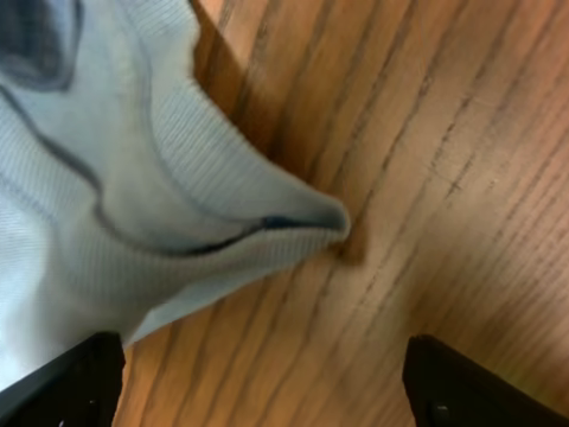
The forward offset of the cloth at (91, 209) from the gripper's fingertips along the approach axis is 2.7 cm.
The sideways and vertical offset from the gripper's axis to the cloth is 4.8 cm to the left and 2.7 cm up.
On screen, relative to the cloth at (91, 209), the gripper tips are lower.
